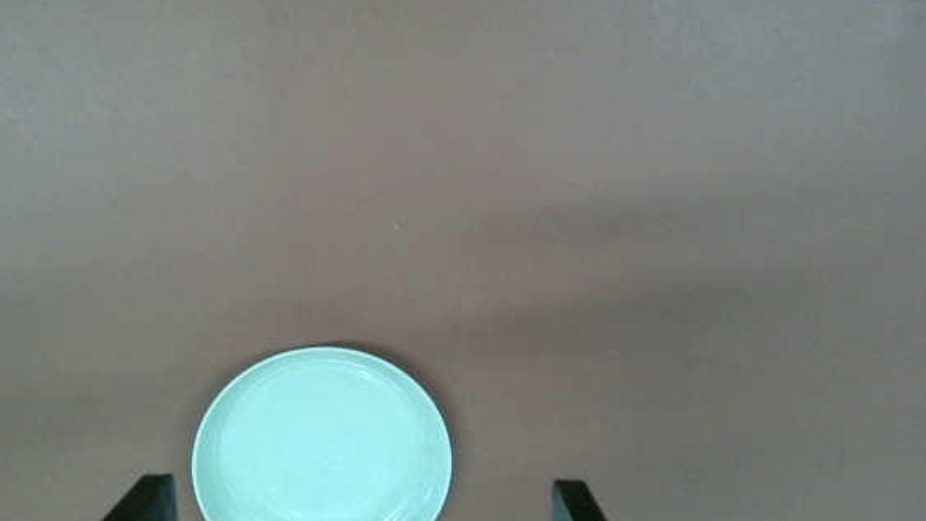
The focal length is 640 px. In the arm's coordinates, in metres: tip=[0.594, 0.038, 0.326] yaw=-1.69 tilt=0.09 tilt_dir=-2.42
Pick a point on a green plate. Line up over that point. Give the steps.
Green plate: at (321, 457)
Going straight down, the gripper lands at: (364, 264)
Offset right in the image ~ -0.038 m
Offset up in the image ~ -0.156 m
Image right, in the arm's axes = (cos(yaw), sin(yaw)) = (cos(-1.69), sin(-1.69)) = (-0.119, -0.993)
Image up, in the arm's axes = (-sin(yaw), cos(yaw)) = (0.993, -0.119)
Move = offset right * image right + offset up * image up = -0.038 * (-0.119, -0.993) + (-0.156) * (0.993, -0.119) = (-0.150, 0.056) m
Target = tip + move = (0.594, 0.038) + (-0.150, 0.056) = (0.444, 0.094) m
Distance to move = sqrt((-0.150)**2 + 0.056**2) = 0.160 m
Lined up already (within 0.02 m)? 0.160 >= 0.02, so no
